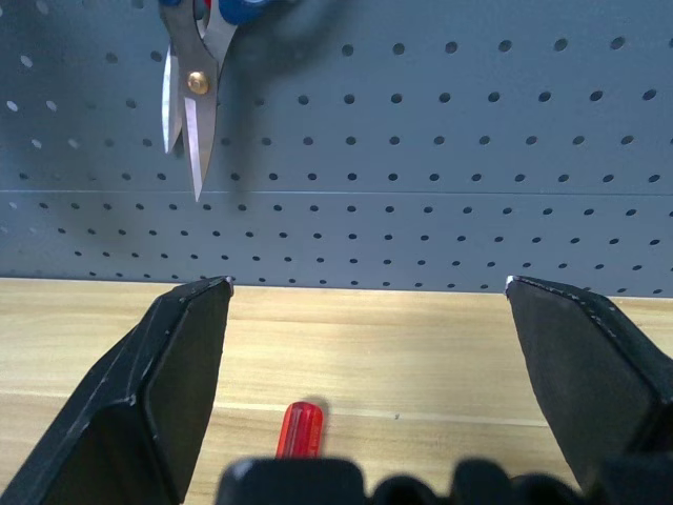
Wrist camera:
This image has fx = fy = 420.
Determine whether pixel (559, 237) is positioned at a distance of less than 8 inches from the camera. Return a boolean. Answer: False
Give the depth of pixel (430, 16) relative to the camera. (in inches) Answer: 7.5 inches.
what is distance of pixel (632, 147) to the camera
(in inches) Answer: 9.0 inches.
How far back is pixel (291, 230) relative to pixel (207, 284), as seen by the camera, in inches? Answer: 8.2 inches.
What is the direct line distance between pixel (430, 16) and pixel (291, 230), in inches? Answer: 6.4 inches.
